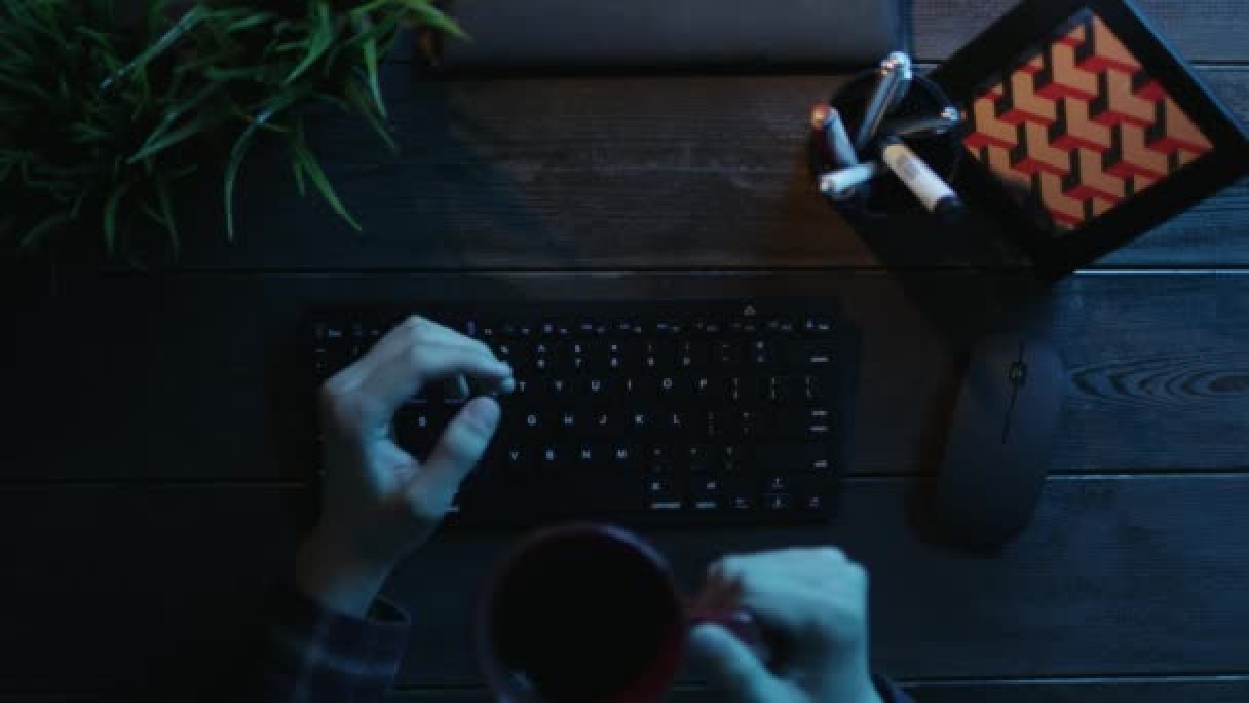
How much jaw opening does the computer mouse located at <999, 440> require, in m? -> Approximately 0.055 meters
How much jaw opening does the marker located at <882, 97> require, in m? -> Approximately 0.012 meters
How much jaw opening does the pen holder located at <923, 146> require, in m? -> Approximately 0.081 meters
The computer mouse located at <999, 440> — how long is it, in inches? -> Approximately 4.5 inches
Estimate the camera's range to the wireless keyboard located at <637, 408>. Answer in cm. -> Approximately 83.6 centimeters
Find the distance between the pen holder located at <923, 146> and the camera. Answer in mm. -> Approximately 808 millimeters
